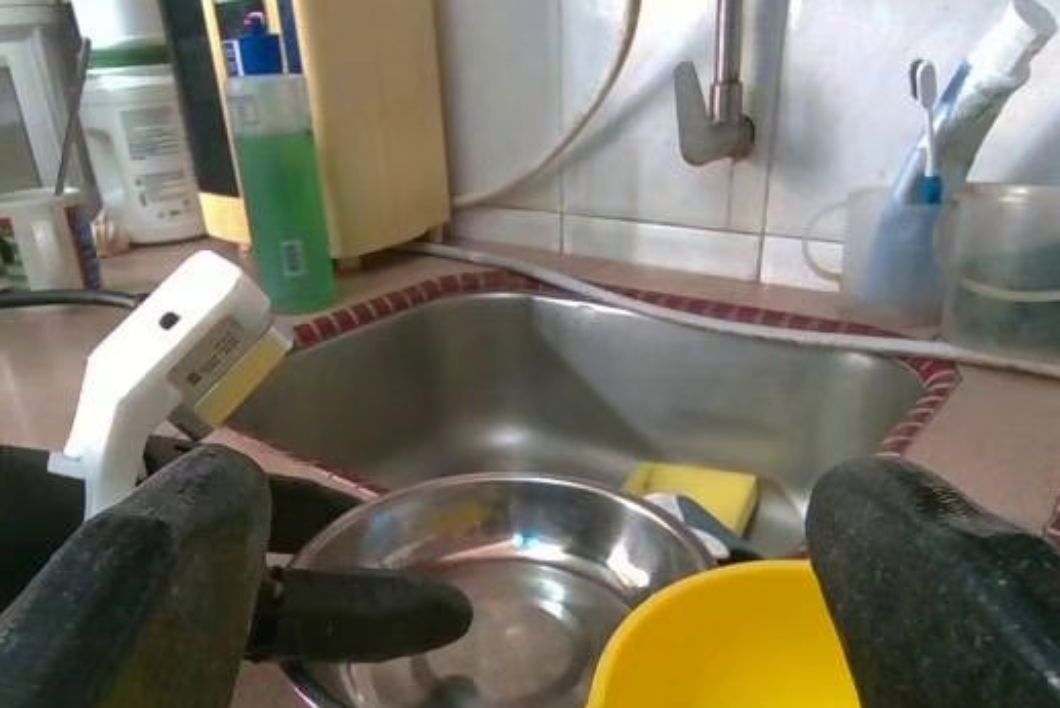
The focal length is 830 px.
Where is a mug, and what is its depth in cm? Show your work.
Position in the image: (44, 230)
Edge pixels: (1, 252), (89, 232)
Size in pixels = √((89 - 1)² + (252 - 232)²) = 90 px
Real size ≈ 7.3 cm
Distance = focal length · real size / size in pixels = 830 · 7.3 / 90 = 67.3 cm
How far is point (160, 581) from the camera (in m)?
0.07
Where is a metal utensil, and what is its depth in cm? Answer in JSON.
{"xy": [552, 557], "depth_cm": 32.2}
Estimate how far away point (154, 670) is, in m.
0.07
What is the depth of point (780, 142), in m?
0.61
